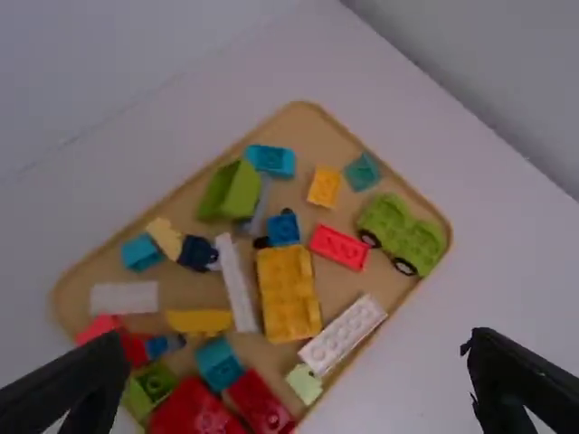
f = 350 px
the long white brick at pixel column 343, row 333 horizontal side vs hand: right
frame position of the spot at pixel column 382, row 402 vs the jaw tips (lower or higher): lower
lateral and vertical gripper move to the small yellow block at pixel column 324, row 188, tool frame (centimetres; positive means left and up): -3.0, -7.3
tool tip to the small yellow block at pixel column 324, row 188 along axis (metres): 0.310
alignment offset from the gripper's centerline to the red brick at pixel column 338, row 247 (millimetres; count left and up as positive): -46, -128
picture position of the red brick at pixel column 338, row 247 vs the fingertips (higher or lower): higher
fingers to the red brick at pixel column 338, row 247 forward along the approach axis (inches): 10.7
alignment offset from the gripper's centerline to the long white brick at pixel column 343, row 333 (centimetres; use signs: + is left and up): -4.7, -19.1
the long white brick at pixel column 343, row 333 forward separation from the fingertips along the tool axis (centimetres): 20.4
